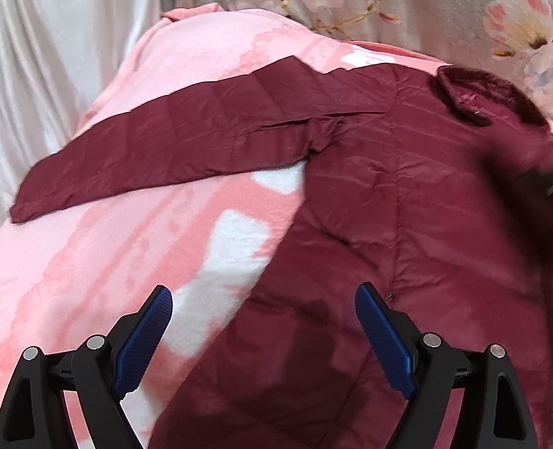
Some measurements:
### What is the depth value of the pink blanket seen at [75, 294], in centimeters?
approx. 15.7 centimeters

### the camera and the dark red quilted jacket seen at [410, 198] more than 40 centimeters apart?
no

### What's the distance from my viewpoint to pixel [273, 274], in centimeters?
approx. 15.9 centimeters

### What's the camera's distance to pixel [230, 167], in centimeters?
approx. 22.6 centimeters

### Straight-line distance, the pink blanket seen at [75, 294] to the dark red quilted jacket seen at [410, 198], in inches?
approx. 11.1 inches

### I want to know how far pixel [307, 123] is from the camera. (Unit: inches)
approx. 9.6 inches

